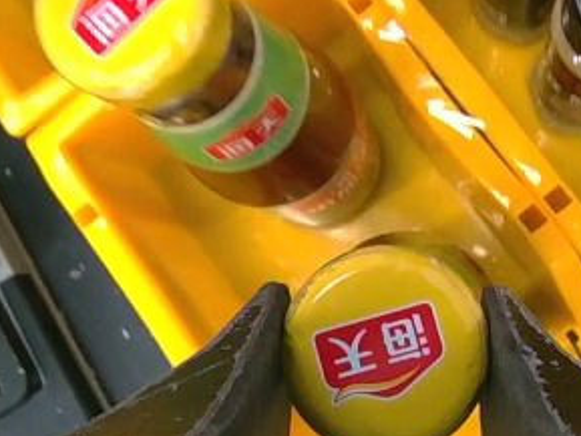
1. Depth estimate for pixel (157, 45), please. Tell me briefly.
About 0.140 meters from the camera.
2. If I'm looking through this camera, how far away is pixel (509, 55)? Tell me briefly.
About 0.311 meters.
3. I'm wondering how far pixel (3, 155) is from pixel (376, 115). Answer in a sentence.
I'd say 0.175 meters.
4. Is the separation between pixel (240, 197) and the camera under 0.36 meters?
Yes
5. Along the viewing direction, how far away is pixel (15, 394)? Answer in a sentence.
I'd say 0.340 meters.
